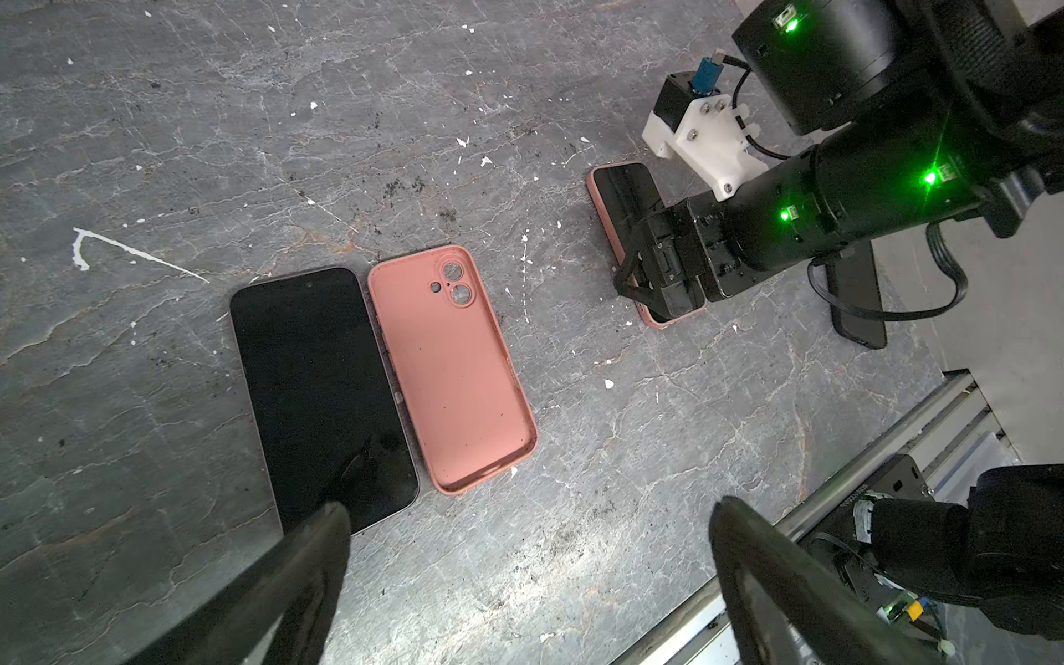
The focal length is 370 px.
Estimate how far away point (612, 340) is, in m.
0.310
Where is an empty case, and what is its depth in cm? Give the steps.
Position in the image: (455, 369)
Endpoints: (414, 253), (491, 477)
Apparent size = √((491 − 414)² + (477 − 253)²) = 237 px
True size ≈ 15.5 cm
Distance = focal length × true size / apparent size = 370 × 15.5 / 237 = 24.2 cm
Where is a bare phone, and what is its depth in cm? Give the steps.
Position in the image: (322, 391)
Endpoints: (296, 275), (357, 531)
Apparent size = √((357 − 296)² + (531 − 275)²) = 263 px
True size ≈ 14.8 cm
Distance = focal length × true size / apparent size = 370 × 14.8 / 263 = 20.8 cm
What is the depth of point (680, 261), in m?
0.255
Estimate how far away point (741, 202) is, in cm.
23.5
